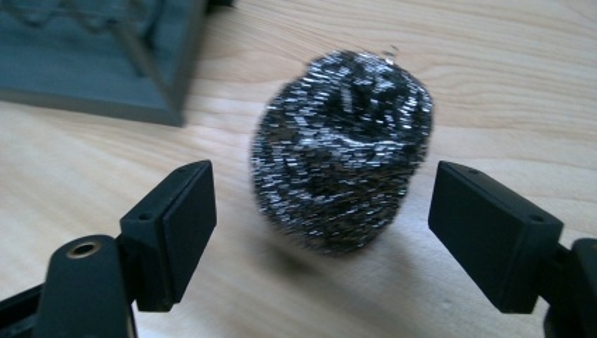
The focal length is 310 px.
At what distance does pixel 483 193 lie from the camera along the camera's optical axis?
75mm

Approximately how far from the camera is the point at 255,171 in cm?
9.8

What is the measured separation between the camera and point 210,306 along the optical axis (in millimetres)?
113

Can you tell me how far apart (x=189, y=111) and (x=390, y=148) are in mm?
110

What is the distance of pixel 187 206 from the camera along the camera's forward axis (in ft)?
0.25

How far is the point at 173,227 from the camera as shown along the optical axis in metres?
0.07

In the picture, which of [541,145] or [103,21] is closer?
[103,21]

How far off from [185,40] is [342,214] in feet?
0.37

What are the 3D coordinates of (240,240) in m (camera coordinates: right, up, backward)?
(-0.023, -0.029, -0.123)

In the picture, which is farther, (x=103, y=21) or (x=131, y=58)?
(x=131, y=58)

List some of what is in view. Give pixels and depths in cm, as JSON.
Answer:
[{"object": "scourer", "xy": [342, 151], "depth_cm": 7.8}]

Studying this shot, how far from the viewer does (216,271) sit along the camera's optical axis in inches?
4.65

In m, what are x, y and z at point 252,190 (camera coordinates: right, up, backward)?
(-0.019, -0.010, -0.132)

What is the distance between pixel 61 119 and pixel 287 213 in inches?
5.44

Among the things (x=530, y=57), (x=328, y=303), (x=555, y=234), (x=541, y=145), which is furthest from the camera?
(x=530, y=57)

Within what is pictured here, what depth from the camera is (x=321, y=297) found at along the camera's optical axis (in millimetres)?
112

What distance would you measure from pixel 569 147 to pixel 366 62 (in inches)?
4.29

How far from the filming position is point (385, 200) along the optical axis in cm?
8.8
